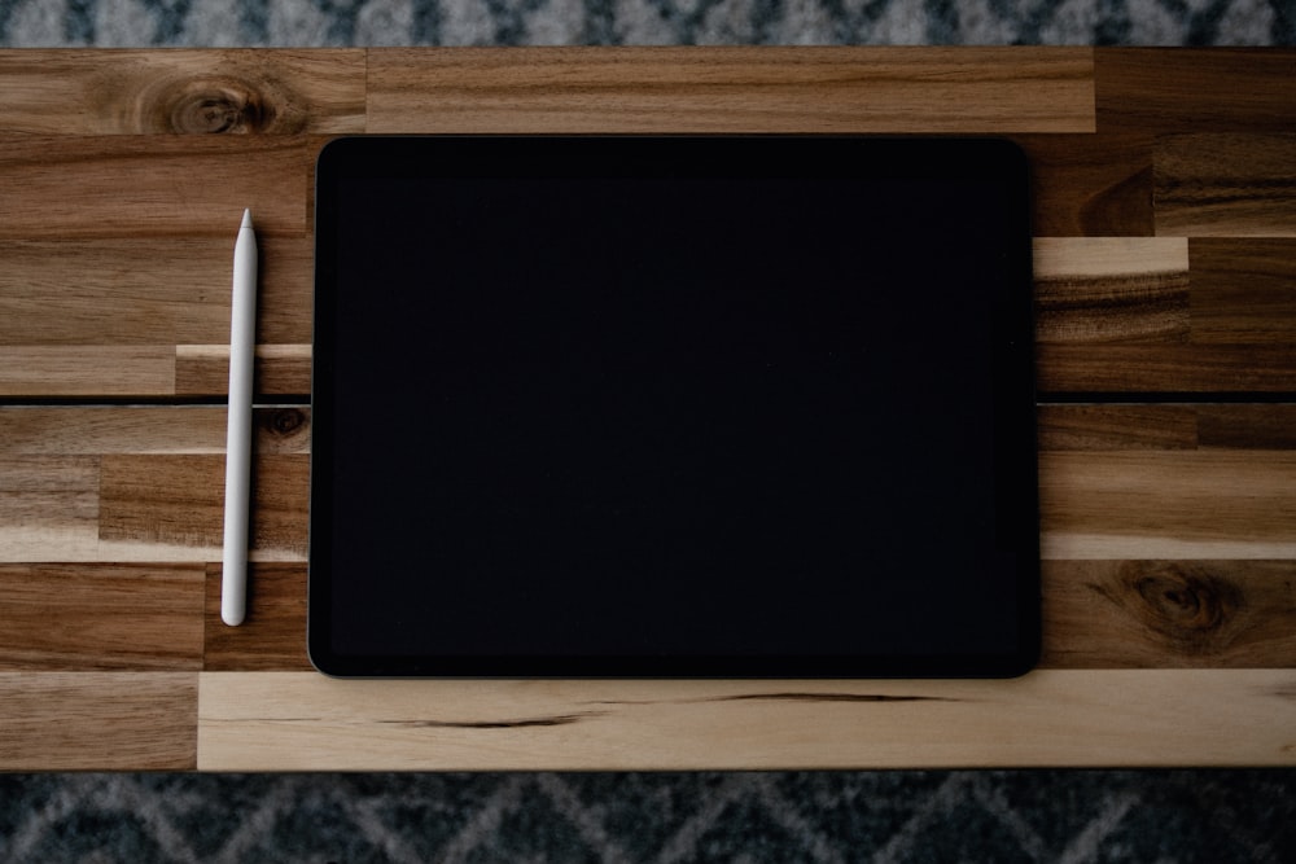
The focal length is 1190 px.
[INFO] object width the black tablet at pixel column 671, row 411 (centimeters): 28.3
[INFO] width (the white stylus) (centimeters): 0.8
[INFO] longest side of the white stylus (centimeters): 16.3
